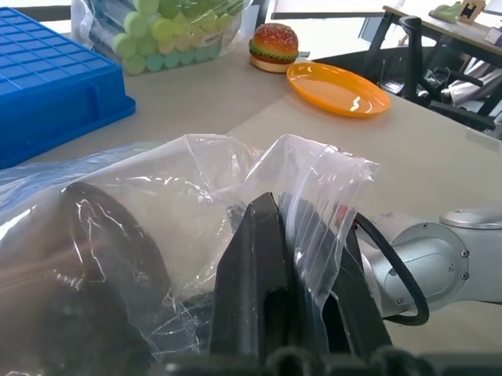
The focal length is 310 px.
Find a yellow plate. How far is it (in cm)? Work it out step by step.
Location: (335, 89)
Edges: (287, 71), (386, 109)
Span in pixels = √((386 − 287)² + (109 − 71)²) = 106 px
Actual span ≈ 18.4 cm
Depth = focal length × actual span / span in pixels = 310 × 18.4 / 106 = 53.8 cm
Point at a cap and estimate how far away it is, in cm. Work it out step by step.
Location: (135, 23)
Edges: (131, 34), (141, 15)
Span in pixels = √((141 − 131)² + (34 − 15)²) = 21 px
Actual span ≈ 2.9 cm
Depth = focal length × actual span / span in pixels = 310 × 2.9 / 21 = 42.8 cm
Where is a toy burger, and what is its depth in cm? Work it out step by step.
Location: (274, 42)
Edges: (273, 23), (273, 72)
Span in pixels = 72 − 23 = 49 px
Actual span ≈ 8.9 cm
Depth = focal length × actual span / span in pixels = 310 × 8.9 / 49 = 56.3 cm
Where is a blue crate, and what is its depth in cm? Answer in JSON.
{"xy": [63, 92], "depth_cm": 30.3}
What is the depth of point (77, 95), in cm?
31.7
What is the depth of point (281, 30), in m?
0.556
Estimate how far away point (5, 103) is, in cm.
26.2
